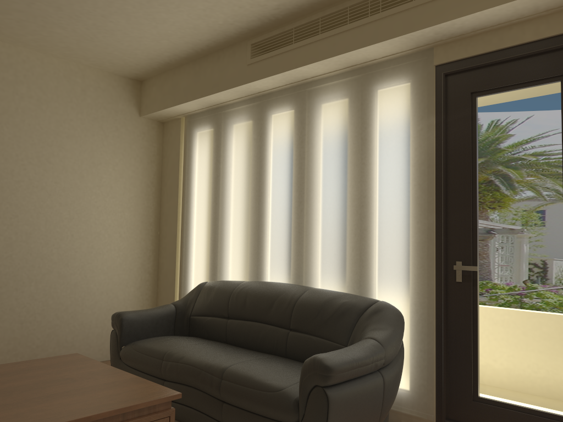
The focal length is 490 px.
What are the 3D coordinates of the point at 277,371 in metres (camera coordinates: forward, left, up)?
(2.95, 0.02, -0.97)

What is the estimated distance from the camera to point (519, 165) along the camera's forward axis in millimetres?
2960

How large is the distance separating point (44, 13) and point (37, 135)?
1.22 metres

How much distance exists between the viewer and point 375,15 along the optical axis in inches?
130

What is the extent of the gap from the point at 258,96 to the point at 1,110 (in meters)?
2.30

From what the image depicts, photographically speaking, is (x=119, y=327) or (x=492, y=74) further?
(x=119, y=327)

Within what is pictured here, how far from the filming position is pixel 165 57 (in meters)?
4.68

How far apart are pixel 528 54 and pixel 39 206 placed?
4203 millimetres

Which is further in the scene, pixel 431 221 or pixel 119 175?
pixel 119 175

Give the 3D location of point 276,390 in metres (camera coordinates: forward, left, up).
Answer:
(2.73, 0.03, -1.01)

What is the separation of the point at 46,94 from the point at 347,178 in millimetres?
3029

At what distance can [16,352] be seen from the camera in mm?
4399

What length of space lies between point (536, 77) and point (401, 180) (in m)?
1.03

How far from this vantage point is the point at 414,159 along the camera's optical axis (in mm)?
3364

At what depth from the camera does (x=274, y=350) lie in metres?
3.54

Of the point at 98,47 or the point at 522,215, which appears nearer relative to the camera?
the point at 522,215

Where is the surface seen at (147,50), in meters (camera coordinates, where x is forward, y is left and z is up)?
(4.53, 1.24, 1.49)

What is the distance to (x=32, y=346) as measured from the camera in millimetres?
4499

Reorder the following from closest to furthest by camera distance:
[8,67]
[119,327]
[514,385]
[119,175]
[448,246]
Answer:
[514,385], [448,246], [119,327], [8,67], [119,175]

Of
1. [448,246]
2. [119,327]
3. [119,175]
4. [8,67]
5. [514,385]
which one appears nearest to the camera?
[514,385]

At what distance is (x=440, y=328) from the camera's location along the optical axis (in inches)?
125

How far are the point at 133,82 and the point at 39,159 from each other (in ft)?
4.44

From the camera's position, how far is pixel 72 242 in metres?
4.80
